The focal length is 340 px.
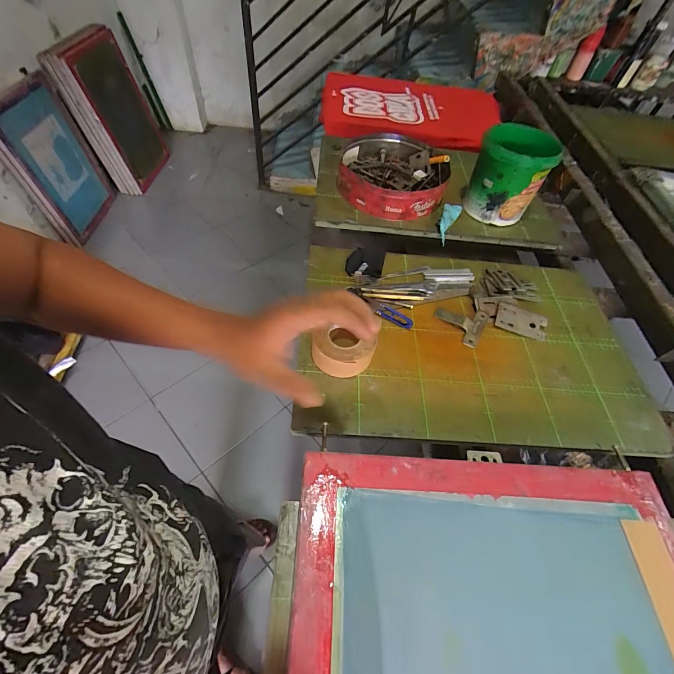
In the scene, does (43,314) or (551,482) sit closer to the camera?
(43,314)

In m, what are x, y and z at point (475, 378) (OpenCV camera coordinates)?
(0.227, 0.068, 0.555)

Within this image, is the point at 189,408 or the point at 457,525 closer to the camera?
the point at 457,525

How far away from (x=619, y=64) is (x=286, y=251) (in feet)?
6.430

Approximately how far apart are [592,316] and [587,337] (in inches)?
2.47

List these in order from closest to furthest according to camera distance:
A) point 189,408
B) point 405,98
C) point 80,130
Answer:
point 405,98 → point 189,408 → point 80,130

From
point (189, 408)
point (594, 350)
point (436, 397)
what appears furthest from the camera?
point (189, 408)

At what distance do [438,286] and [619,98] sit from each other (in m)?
2.214

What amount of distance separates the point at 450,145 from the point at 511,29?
5.556ft

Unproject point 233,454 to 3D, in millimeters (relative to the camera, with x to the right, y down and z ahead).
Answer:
(-414, 473, 1361)

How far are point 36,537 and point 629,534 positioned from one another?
1.929 feet

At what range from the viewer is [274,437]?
1382 millimetres

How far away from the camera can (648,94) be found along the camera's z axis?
1.900m

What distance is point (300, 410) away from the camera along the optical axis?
19.40 inches

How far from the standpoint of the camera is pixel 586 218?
796 mm

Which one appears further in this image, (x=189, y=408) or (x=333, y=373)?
(x=189, y=408)

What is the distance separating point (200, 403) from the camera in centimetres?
146.5

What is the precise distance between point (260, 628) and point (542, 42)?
2.561 metres

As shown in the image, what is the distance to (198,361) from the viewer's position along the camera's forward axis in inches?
59.26

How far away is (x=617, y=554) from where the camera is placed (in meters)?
0.404

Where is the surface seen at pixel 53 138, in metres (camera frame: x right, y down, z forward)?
(-1.384, -0.970, 1.654)

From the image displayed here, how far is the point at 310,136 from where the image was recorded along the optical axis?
2.035 m

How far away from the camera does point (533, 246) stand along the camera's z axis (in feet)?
2.583
